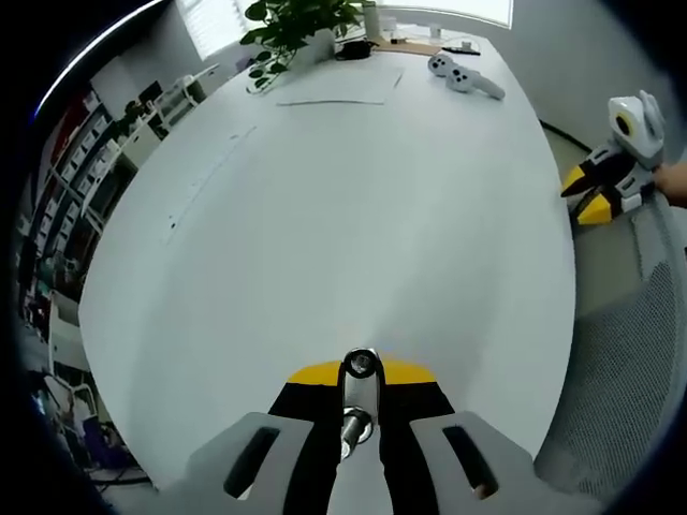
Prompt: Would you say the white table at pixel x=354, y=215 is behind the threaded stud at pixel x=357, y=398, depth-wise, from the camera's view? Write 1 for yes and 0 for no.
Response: 1

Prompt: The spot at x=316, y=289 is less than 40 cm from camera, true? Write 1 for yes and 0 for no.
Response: 1

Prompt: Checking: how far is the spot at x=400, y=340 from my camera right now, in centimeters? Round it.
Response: 19 cm.

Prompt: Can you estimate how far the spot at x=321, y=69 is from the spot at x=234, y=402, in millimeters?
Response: About 783 mm.

